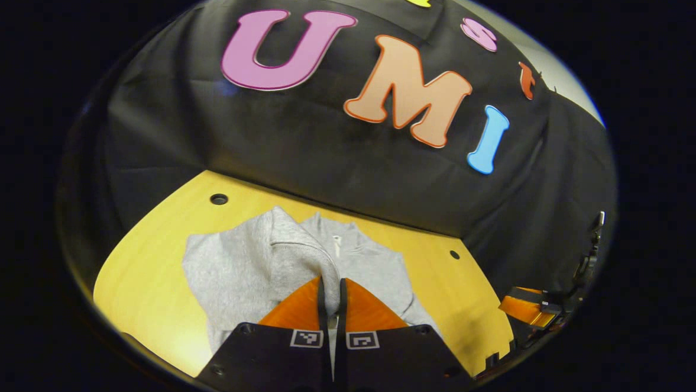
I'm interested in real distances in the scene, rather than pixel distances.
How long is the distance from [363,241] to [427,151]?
0.337m

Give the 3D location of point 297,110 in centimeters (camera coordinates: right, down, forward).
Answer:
(-11.7, -23.5, 40.2)

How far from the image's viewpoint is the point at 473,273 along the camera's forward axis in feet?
1.769

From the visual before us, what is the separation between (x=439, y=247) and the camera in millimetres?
617

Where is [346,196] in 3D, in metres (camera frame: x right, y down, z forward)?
(-0.003, 0.003, 0.558)

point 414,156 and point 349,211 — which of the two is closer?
point 414,156

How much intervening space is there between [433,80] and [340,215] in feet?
1.737

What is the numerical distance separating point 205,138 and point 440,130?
67.3 cm

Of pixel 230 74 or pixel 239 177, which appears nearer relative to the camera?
pixel 230 74

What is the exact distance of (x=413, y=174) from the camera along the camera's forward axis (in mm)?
533

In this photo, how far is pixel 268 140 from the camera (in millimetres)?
443

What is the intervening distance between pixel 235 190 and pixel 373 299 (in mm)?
530

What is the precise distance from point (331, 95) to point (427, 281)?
0.593 metres

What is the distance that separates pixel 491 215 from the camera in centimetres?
65.3

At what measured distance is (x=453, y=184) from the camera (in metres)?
0.565

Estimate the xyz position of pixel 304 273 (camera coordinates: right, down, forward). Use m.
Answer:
(-0.038, 0.078, 0.153)

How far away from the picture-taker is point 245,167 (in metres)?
0.486

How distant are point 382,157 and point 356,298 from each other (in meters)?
0.446

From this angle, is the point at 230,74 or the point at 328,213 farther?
the point at 328,213

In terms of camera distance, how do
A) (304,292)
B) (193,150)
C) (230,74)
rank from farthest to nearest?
(193,150), (230,74), (304,292)

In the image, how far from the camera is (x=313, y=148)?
0.468m

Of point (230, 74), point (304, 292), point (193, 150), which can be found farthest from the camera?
point (193, 150)

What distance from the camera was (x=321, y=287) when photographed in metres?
0.115
